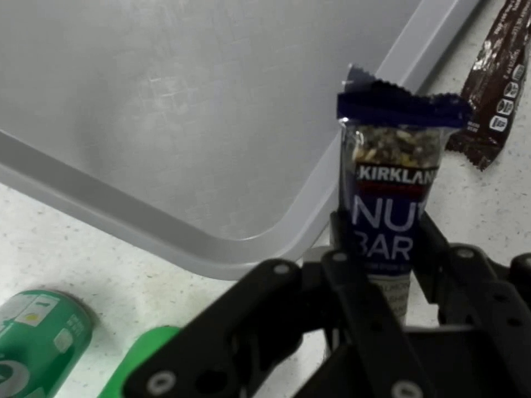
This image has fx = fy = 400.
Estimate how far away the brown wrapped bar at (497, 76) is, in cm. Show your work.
Real size ≈ 2.6 cm
Endpoints: (472, 68), (523, 86)
Size in the image = √((523 - 472)² + (86 - 68)²) = 54 px
Distance from the camera = focal length · real size / size in the image = 400 · 2.6 / 54 = 19.3 cm
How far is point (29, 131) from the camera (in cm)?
22.1
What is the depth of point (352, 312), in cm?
9.2
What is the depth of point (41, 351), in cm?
21.9
